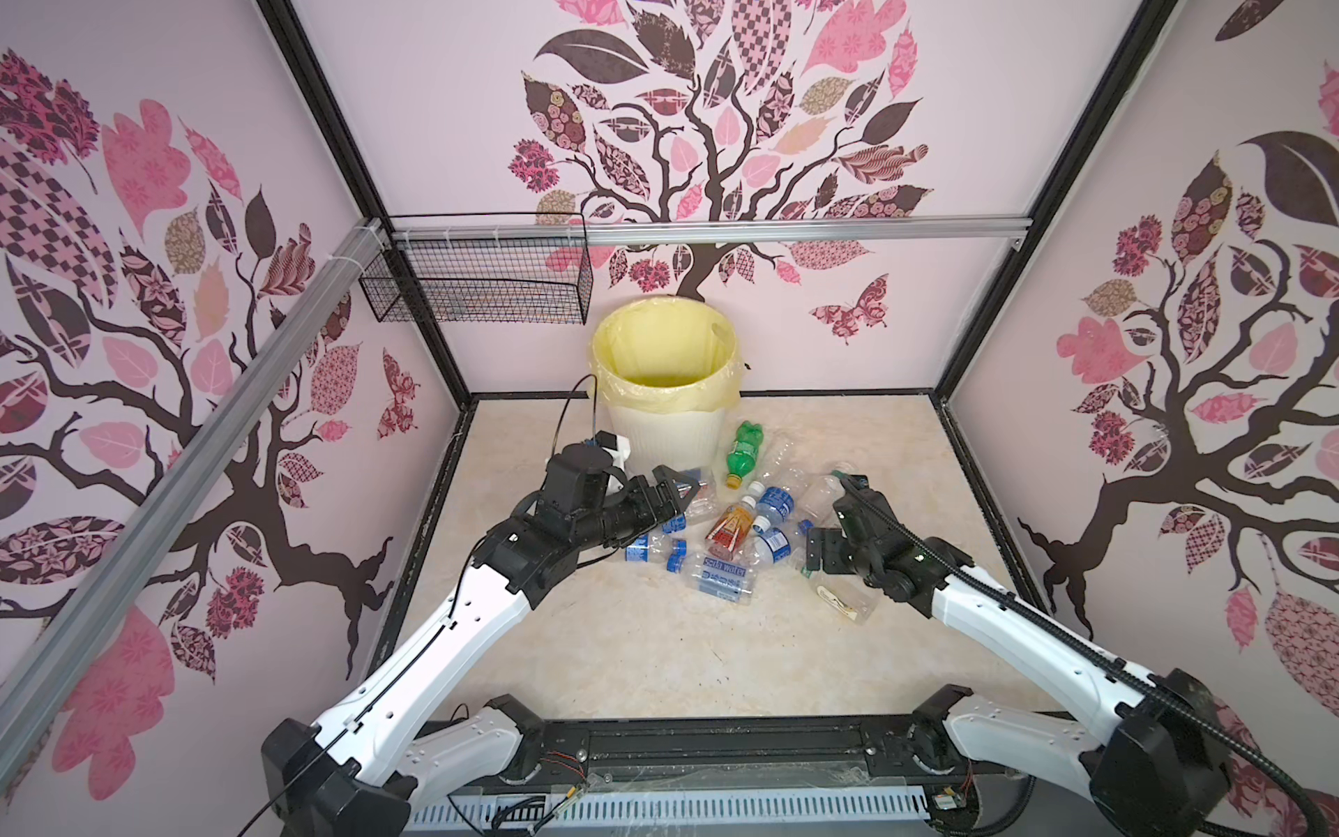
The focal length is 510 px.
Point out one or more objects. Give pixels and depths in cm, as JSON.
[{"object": "clear unlabelled crumpled bottle", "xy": [780, 460], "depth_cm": 105.2}, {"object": "black wire mesh basket", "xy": [387, 307], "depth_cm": 90.0}, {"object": "soda water labelled bottle", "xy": [724, 579], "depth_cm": 87.4}]
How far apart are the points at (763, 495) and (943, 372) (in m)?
0.606
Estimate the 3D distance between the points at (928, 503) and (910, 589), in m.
0.535
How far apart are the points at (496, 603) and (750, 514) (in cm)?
59.0
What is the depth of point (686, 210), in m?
0.938
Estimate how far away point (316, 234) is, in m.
0.767
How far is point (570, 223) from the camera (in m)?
0.944
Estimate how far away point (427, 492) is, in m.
1.112
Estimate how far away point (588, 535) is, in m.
0.573
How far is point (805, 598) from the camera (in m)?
0.908
